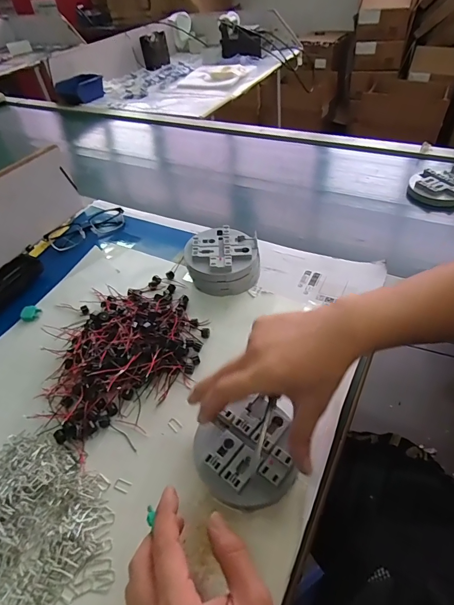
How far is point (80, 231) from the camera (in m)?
0.655
